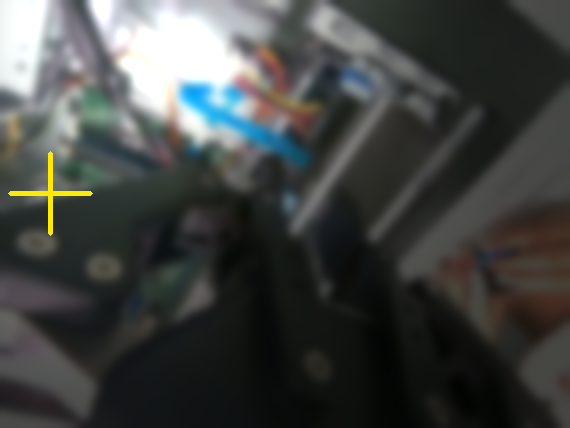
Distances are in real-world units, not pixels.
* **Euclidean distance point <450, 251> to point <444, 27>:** 0.36 meters
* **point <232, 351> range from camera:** 0.07 meters
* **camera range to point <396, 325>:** 0.08 meters
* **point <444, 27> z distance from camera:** 0.15 meters
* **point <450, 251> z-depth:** 0.45 meters
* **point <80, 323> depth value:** 0.06 meters
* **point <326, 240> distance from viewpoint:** 0.15 meters
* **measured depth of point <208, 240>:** 0.11 meters
